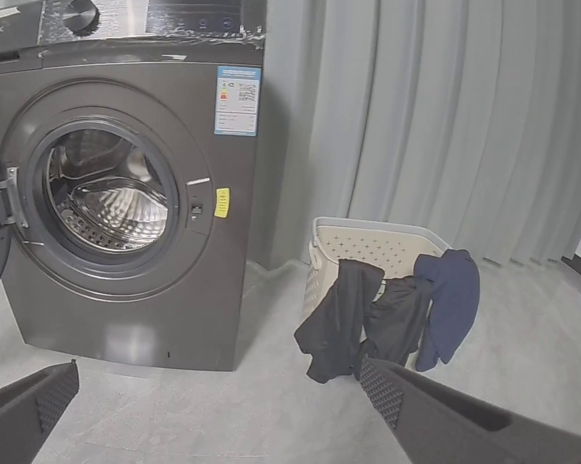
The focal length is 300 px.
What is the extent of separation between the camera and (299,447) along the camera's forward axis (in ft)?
1.971

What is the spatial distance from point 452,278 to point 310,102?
0.691 metres

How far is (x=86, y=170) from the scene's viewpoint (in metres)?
0.707

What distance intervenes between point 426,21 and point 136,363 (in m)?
1.437

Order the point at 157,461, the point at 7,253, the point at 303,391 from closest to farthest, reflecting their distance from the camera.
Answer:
the point at 7,253 < the point at 157,461 < the point at 303,391

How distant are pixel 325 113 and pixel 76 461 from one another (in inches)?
47.02

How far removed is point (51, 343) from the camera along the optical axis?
0.608 metres

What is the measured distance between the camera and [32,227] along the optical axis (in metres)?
0.468

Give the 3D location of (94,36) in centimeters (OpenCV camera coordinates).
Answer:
(-28.9, -30.9, 34.4)

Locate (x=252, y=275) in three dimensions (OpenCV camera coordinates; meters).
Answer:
(-0.144, 0.170, 1.178)

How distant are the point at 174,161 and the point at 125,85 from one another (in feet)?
0.507

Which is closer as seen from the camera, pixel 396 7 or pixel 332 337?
pixel 332 337

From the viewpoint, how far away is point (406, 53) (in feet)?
3.055

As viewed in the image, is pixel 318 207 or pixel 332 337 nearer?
pixel 332 337

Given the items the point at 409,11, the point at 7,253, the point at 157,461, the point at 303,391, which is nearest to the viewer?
the point at 7,253

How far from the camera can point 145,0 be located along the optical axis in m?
0.349

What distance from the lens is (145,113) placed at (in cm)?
43.3

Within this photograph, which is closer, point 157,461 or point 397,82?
point 157,461

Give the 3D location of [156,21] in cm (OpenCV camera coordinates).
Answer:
(-18.9, -32.4, 36.3)

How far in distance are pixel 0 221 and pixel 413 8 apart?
131.6 cm

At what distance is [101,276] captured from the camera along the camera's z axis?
21.35 inches

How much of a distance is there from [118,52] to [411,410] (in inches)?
20.97

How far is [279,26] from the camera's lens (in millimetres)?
833
